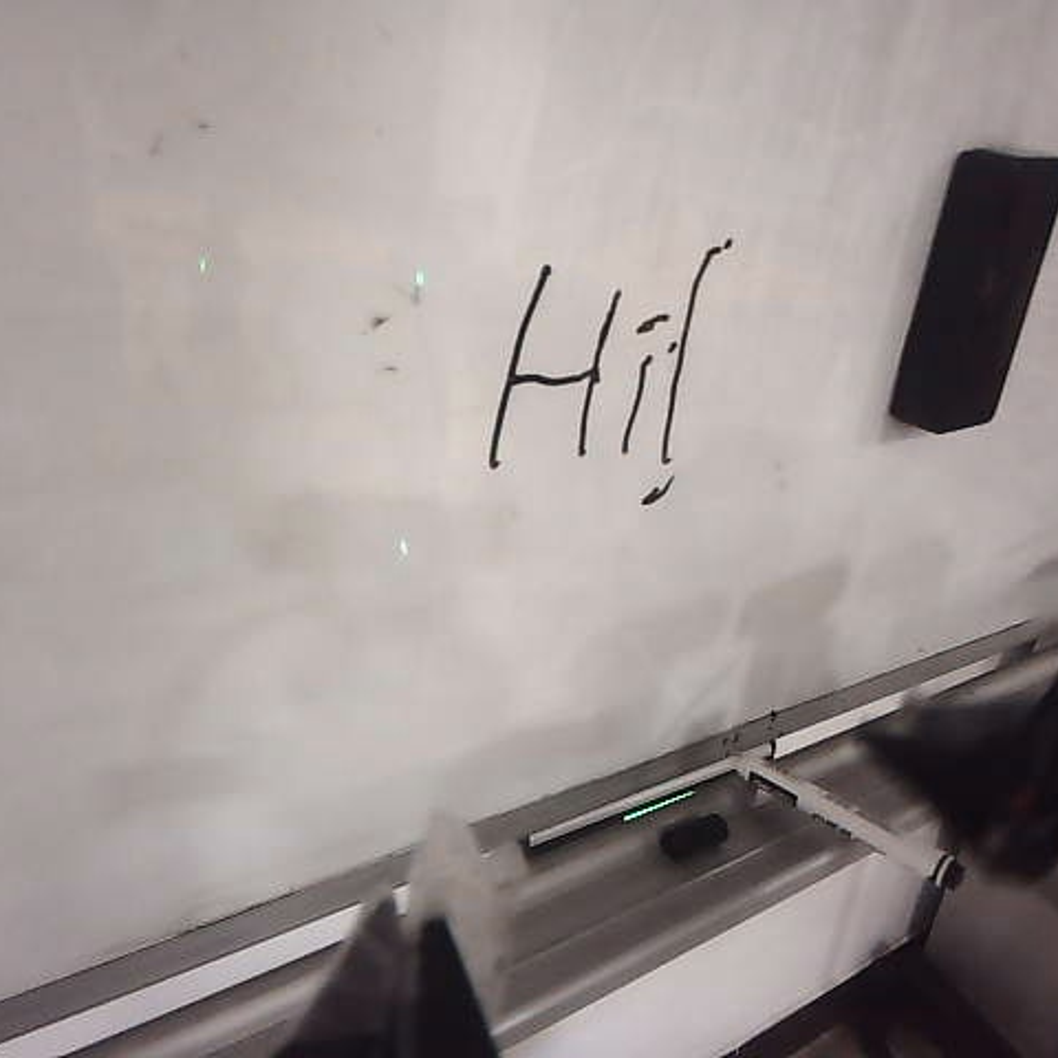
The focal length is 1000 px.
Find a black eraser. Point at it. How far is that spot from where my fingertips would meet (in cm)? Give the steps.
Where the fingertips would meet: at (401, 932), depth ≈ 9.5 cm
Black eraser: at (977, 289), depth ≈ 45.7 cm
Forward = object depth - fingertip depth = 45.7 - 9.5 = 36.2 cm
Right of the fingertips ≈ 22.6 cm
Down from the fingertips ≈ -14.8 cm
Straight-line distance = √(forward² + right² + down²) = √(36.2² + 22.6² + (-14.8)²) = 45.2 cm
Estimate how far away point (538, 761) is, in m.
0.45
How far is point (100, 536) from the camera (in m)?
0.29
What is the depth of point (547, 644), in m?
0.42
